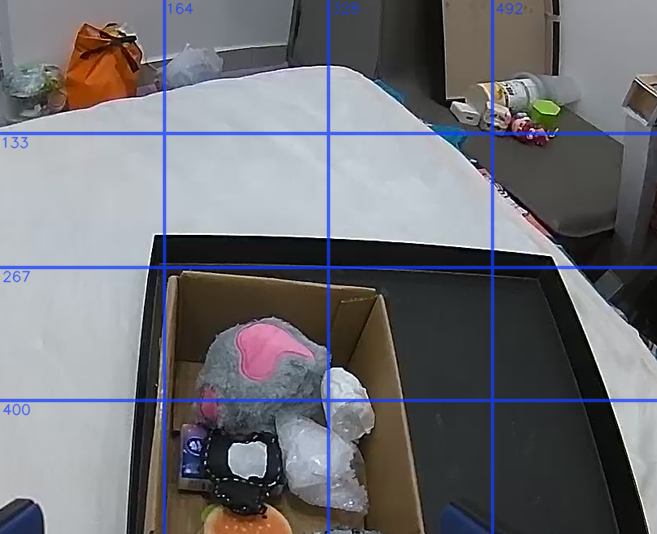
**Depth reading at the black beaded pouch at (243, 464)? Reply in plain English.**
About 13.7 inches.

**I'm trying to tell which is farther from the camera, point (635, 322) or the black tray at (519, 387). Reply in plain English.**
It's point (635, 322).

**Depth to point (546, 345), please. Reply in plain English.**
Maybe 21.7 inches.

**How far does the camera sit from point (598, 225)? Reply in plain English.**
31.4 inches.

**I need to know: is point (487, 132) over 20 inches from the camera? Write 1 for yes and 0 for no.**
1

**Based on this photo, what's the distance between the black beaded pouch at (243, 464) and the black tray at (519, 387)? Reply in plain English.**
10.8 inches or so.

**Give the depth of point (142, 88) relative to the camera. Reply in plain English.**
Looks like 59.8 inches.

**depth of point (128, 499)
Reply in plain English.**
Close to 13.8 inches.

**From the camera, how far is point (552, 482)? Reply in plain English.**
It's about 17.6 inches away.

